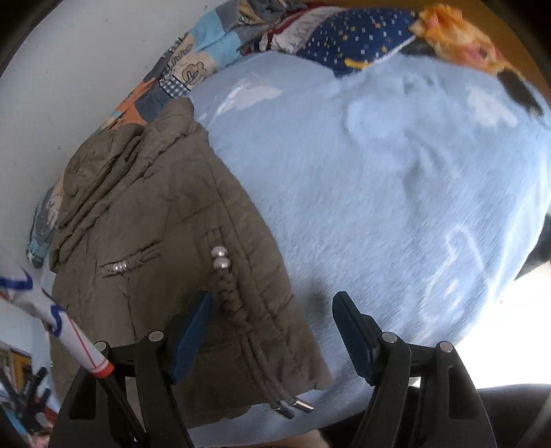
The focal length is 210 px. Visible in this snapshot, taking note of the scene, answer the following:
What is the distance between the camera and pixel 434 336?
98 mm

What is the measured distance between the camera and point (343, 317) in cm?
9.4

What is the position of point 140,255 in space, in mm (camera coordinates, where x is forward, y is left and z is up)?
(167, 120, -16)

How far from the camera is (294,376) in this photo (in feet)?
0.32

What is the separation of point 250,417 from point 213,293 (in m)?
0.10

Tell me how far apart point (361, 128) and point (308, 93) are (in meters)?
0.13

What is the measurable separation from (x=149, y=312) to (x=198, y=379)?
0.07 meters

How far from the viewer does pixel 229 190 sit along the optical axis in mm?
165

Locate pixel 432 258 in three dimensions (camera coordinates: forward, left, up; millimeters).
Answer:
(115, -110, -14)

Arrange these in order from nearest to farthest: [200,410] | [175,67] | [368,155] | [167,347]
[167,347] < [200,410] < [368,155] < [175,67]

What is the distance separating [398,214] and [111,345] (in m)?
0.28

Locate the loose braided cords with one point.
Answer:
(231, 296)

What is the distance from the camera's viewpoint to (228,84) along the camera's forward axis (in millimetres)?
408

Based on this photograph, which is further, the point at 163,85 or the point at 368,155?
the point at 163,85

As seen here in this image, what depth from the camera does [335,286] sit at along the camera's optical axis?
0.13 meters

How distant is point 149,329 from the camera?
13.6 centimetres

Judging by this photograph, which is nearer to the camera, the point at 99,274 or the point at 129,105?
the point at 99,274

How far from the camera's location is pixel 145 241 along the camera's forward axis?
0.562 feet
